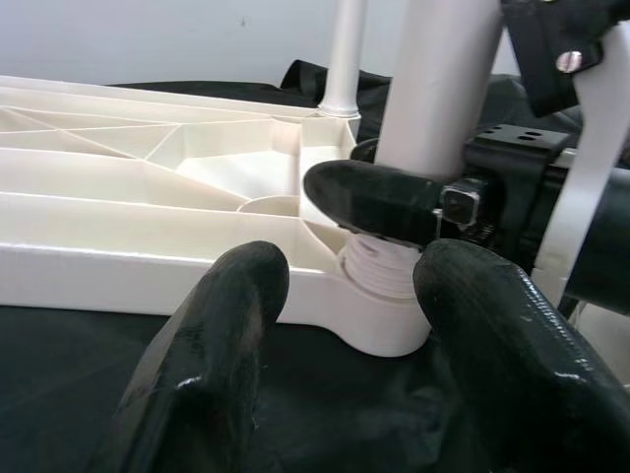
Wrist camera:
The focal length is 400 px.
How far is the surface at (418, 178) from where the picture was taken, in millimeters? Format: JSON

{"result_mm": 146}

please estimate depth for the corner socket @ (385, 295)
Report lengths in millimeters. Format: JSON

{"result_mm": 184}

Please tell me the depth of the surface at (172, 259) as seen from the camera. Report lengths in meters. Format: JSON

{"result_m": 0.190}

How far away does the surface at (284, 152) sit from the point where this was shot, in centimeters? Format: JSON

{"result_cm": 39.7}

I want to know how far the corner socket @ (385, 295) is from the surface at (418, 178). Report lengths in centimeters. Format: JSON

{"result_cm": 6.1}

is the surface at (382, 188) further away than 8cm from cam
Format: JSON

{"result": true}

